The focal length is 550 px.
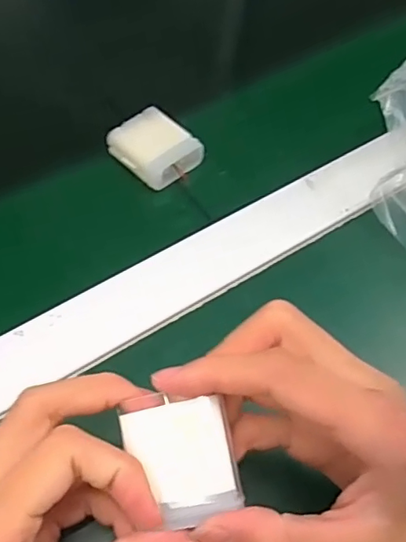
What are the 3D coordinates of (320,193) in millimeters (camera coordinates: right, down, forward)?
(75, -48, 366)

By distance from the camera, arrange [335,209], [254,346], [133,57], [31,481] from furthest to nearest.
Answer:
[133,57]
[335,209]
[254,346]
[31,481]

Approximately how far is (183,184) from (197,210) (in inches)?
0.77

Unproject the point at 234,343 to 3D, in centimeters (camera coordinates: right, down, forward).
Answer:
(1.2, 2.9, 21.2)

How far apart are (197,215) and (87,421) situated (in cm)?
17.4

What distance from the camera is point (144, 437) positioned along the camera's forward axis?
211 mm

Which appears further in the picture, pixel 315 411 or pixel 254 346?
pixel 254 346

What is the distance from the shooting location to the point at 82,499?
222 mm

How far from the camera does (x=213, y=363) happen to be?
0.647ft

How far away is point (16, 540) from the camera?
0.546 feet

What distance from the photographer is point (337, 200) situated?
363mm

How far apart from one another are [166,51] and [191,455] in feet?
2.56

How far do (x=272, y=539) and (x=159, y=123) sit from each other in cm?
26.8

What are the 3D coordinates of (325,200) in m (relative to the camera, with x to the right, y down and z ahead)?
(0.077, -0.043, 0.364)

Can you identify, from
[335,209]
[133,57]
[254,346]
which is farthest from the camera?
[133,57]

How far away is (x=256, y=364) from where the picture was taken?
193 mm

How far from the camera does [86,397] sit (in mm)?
208

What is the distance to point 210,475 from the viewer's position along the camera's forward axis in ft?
0.68

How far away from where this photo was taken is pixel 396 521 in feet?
0.63

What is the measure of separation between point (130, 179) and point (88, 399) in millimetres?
191

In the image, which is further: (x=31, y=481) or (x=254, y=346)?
(x=254, y=346)

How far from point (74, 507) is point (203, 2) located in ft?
2.70
